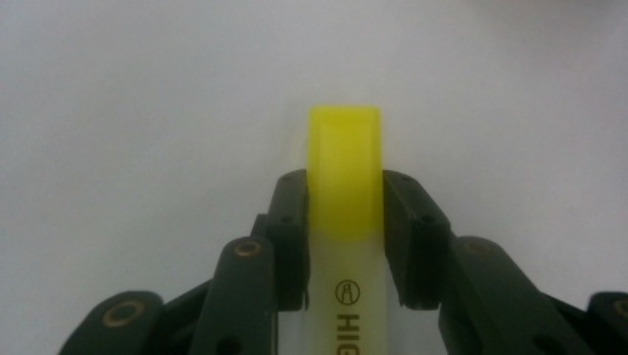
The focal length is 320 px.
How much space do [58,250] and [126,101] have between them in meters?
0.056

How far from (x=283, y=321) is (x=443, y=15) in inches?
5.19

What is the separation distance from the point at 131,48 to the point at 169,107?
0.092ft

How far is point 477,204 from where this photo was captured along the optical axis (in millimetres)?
120

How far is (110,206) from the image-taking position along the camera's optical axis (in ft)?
0.363

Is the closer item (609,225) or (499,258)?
(499,258)

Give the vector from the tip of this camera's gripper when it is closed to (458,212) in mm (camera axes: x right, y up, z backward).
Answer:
(44, -5, -5)

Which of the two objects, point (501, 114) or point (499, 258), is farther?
point (501, 114)

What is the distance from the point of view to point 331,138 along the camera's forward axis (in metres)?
0.087

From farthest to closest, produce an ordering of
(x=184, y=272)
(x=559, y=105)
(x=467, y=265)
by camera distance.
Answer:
(x=559, y=105)
(x=184, y=272)
(x=467, y=265)

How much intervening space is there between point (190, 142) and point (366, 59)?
0.074 m

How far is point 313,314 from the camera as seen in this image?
0.082 metres

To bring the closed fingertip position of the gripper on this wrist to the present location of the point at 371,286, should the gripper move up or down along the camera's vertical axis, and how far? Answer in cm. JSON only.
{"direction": "down", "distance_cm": 2.1}

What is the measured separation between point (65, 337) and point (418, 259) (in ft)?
0.374

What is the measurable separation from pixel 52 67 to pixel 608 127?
8.51 inches

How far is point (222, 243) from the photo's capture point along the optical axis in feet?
0.365

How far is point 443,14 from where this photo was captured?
0.132 metres

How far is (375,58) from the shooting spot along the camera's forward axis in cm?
12.7

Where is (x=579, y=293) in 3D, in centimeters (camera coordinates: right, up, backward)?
(9.8, -4.3, -11.7)

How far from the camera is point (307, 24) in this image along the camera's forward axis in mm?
127

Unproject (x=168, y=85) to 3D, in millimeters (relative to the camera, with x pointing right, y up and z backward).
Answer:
(-54, 35, -119)

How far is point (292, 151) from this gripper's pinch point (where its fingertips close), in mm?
25

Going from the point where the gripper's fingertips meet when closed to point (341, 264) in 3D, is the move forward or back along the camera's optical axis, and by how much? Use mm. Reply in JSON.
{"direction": "back", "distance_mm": 33}

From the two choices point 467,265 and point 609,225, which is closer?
point 467,265

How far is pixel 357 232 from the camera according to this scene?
82 millimetres

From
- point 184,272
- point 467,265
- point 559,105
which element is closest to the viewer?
point 467,265

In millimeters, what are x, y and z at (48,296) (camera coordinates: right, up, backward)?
(-87, -39, -105)
